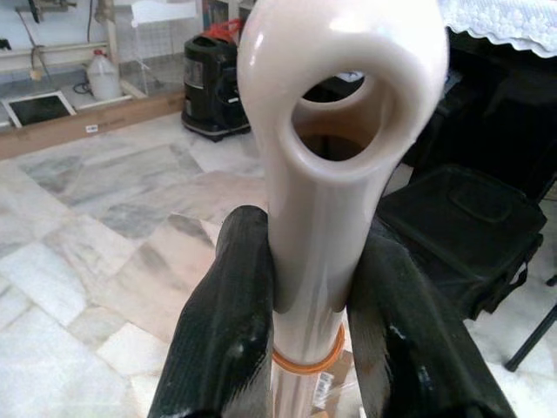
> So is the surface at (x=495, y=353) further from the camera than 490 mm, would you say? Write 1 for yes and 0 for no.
1
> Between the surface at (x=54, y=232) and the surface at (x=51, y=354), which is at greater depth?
I think the surface at (x=54, y=232).
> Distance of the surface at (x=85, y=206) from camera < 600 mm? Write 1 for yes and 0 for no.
0
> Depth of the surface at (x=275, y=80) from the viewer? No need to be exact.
About 62 mm.
